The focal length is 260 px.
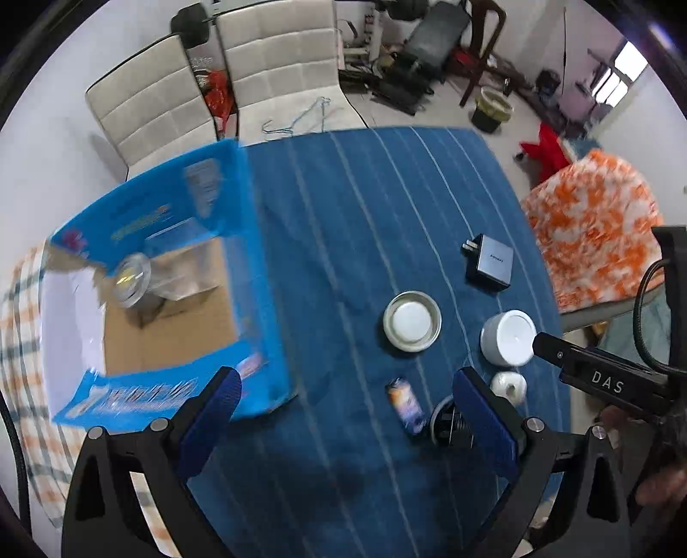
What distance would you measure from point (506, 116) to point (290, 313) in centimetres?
170.3

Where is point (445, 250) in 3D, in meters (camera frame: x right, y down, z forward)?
(0.130, -0.051, 0.323)

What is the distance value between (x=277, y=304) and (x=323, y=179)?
0.594 feet

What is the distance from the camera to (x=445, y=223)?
332mm

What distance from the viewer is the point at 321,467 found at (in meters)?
0.252

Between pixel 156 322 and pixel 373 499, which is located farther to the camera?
pixel 156 322

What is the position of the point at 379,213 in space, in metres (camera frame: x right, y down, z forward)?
(0.044, -0.100, 0.330)

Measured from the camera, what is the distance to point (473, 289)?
1.025 feet

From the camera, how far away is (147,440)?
5.3cm

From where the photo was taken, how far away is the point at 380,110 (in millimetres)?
1303

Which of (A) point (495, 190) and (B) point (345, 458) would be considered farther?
(A) point (495, 190)

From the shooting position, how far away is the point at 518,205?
0.352 meters

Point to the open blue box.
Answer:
(252,247)

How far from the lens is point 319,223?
32.1 cm

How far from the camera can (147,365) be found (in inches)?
10.40

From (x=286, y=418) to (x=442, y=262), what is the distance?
26.8 cm

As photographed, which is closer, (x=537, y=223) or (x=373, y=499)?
(x=373, y=499)

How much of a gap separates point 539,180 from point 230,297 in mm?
1846
